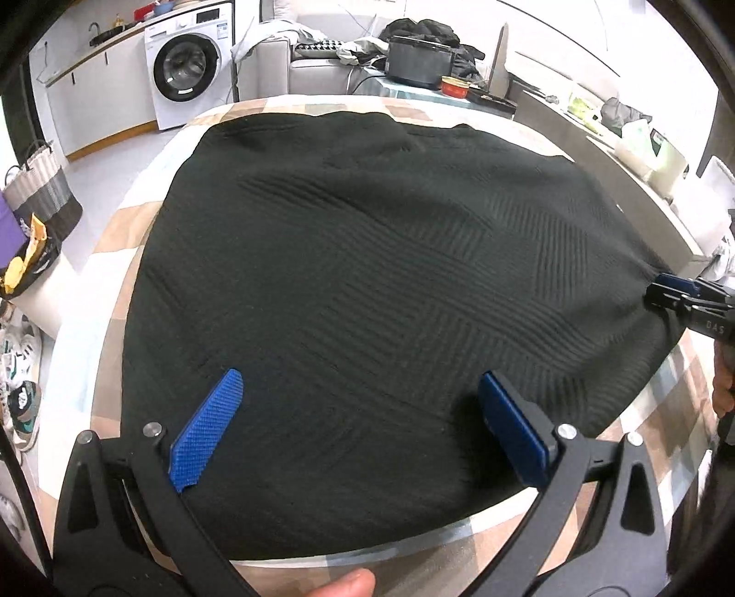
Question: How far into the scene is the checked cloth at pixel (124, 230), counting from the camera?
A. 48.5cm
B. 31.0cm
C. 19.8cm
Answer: C

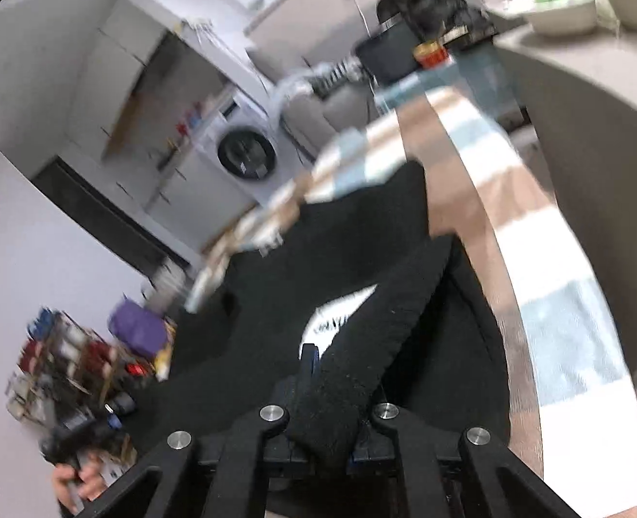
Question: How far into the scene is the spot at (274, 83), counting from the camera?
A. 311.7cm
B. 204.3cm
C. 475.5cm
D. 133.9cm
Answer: B

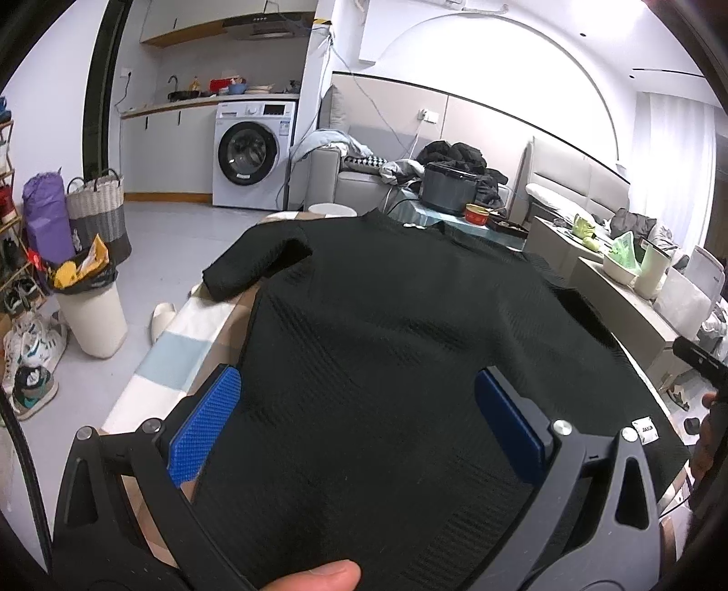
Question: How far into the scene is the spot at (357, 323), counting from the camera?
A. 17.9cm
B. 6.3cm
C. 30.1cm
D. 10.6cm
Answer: C

